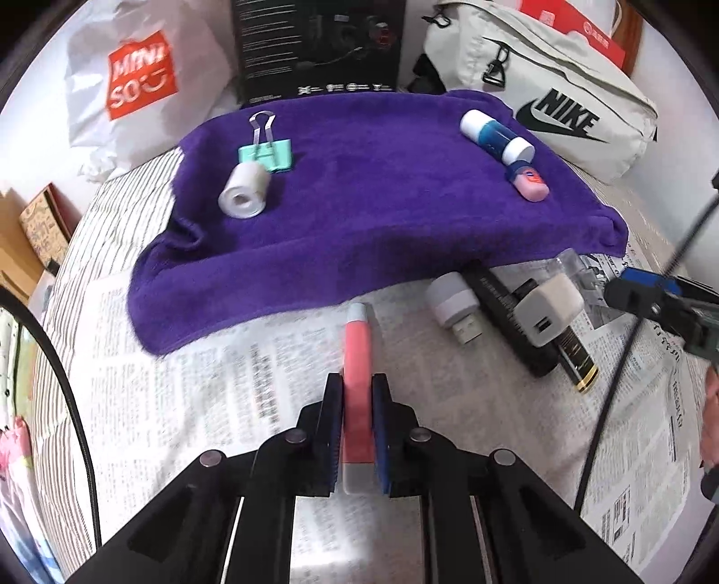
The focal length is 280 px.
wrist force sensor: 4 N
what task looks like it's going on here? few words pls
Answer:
sorting small items on a table
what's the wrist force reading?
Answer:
The wrist force sensor reads 4 N.
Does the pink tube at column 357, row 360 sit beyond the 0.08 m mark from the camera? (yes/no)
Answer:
Yes
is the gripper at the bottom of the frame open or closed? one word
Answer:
Closed
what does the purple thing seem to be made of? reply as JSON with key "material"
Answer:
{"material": "fabric"}
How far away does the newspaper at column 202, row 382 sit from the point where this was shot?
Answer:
I'd say 0.124 m.
